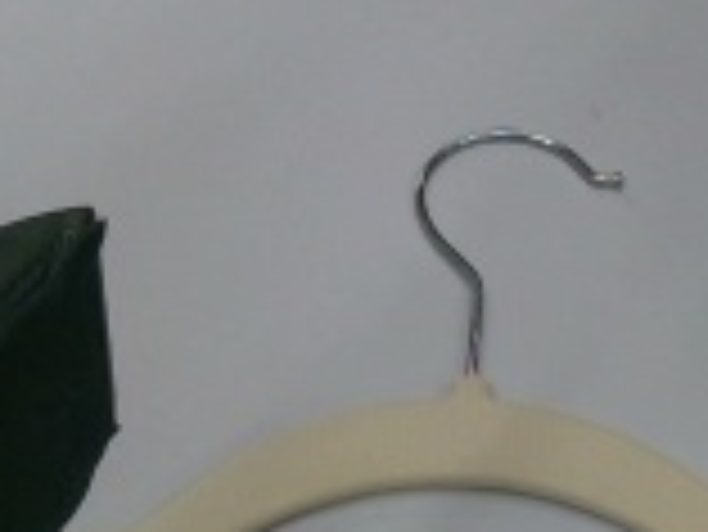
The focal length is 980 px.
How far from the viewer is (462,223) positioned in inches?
9.47

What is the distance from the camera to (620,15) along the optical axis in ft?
0.94

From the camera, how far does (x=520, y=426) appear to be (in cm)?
20.6

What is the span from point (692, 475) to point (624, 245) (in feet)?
0.20

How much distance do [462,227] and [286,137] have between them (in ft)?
0.18

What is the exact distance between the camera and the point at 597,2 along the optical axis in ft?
0.95

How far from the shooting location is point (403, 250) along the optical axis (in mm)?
235

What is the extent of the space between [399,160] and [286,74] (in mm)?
44

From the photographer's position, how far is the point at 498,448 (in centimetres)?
20.3

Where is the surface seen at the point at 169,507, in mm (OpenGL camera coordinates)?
(-36, -47, -197)

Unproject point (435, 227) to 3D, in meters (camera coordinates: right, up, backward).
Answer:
(0.020, 0.010, -0.237)

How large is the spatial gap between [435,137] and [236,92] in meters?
0.06

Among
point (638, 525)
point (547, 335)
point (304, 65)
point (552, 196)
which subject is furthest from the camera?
point (304, 65)

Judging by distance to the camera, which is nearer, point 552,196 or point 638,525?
point 638,525

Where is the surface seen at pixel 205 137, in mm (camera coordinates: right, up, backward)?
(-39, 34, -258)

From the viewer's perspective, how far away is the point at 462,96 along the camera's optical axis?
0.27 m

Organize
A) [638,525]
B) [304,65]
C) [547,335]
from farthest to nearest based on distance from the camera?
[304,65] → [547,335] → [638,525]

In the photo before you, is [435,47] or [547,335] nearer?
[547,335]

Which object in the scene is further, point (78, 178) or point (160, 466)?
point (78, 178)

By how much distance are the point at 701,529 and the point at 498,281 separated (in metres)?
0.07

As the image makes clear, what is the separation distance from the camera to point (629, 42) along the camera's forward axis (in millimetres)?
279

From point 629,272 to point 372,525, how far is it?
87 mm

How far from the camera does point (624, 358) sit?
0.22 m
